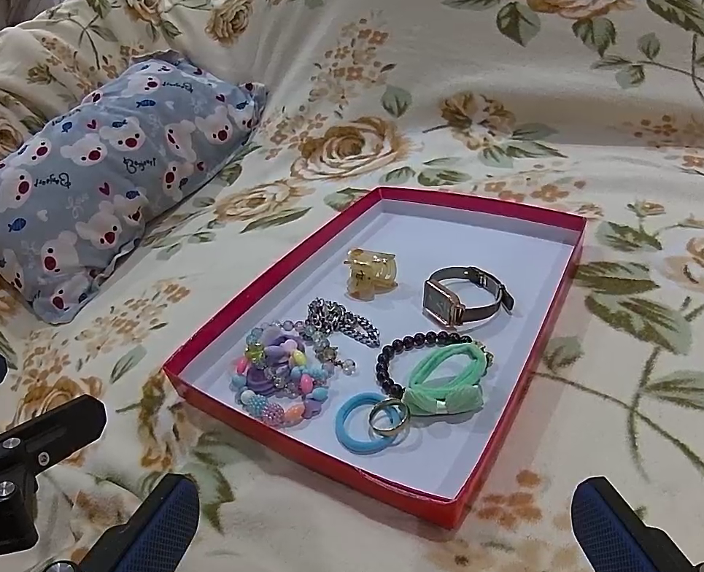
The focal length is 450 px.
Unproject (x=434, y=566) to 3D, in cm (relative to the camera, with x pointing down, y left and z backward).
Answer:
(12.0, -3.5, -16.5)

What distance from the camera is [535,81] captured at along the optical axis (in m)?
0.504

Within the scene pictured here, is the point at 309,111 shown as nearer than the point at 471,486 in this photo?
No

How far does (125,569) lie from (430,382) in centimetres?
21.9

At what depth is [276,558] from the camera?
182mm

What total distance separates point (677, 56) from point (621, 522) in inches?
22.72

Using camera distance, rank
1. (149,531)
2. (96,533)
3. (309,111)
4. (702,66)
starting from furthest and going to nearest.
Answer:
(309,111) → (702,66) → (96,533) → (149,531)

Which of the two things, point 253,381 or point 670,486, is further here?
point 253,381

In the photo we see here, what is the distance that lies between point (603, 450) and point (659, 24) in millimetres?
528

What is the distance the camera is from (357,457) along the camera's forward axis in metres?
0.229

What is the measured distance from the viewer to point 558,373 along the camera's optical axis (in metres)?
0.246

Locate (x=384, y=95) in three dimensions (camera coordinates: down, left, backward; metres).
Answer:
(-0.279, -0.043, -0.616)

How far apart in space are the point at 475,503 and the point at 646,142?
0.498 m

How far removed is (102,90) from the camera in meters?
0.664

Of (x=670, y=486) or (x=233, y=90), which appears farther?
(x=233, y=90)

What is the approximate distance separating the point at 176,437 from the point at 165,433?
1.4cm

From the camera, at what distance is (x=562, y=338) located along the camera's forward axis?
0.891 ft

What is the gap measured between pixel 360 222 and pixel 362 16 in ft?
1.261

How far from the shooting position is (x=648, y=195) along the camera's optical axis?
38.4cm

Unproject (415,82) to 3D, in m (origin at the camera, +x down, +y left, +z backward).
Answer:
(-0.290, -0.084, -0.588)

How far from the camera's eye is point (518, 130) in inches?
21.43

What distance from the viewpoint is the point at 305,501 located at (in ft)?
0.688

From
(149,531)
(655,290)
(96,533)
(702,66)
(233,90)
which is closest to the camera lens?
(149,531)
